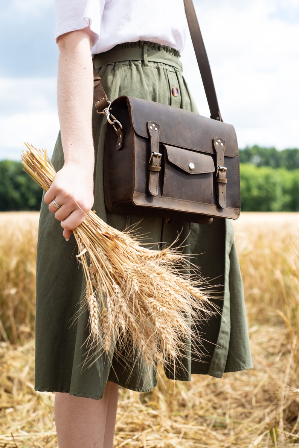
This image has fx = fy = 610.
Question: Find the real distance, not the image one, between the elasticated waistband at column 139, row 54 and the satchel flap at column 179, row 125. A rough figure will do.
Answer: ~16 cm

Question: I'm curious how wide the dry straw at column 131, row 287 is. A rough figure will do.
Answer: ~19 cm

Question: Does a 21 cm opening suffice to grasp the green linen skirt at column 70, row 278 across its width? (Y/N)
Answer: N

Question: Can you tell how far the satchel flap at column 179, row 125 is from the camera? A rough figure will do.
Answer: ~117 cm

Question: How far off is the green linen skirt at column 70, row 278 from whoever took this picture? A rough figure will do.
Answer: ~115 cm

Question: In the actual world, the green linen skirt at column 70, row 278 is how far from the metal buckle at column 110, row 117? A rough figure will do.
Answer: ~31 cm

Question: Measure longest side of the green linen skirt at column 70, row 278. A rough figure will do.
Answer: ~66 cm

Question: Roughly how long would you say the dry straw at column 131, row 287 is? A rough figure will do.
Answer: ~45 cm

